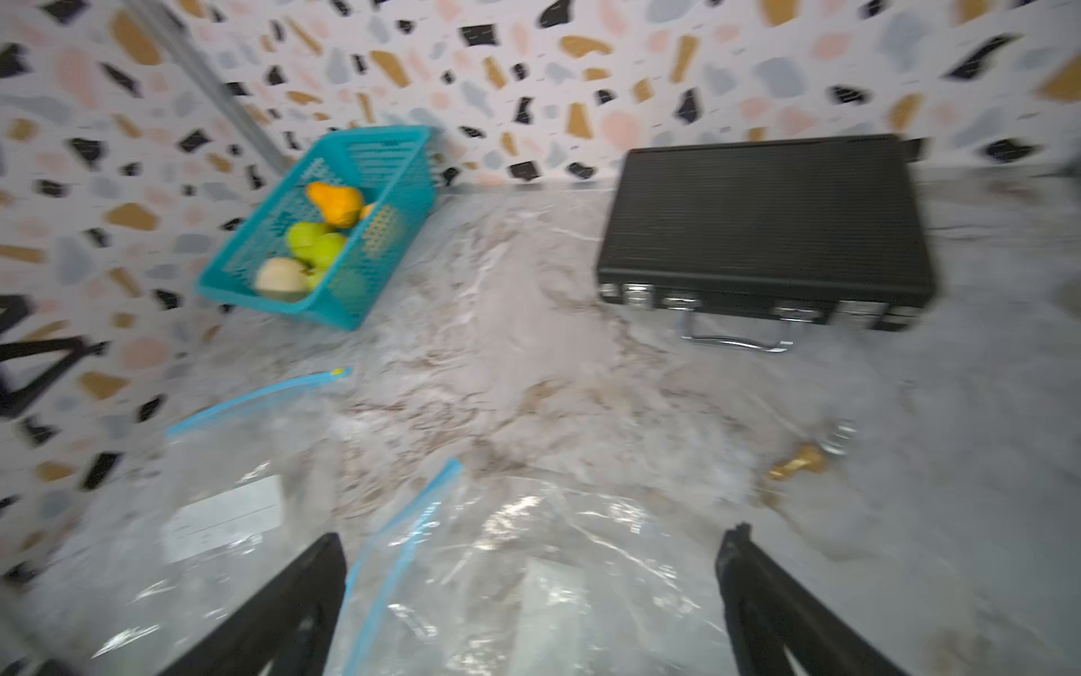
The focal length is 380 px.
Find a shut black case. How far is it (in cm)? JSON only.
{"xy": [760, 217], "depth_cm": 38.1}
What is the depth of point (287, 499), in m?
0.444
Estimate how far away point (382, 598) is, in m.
0.362
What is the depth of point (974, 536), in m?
0.272
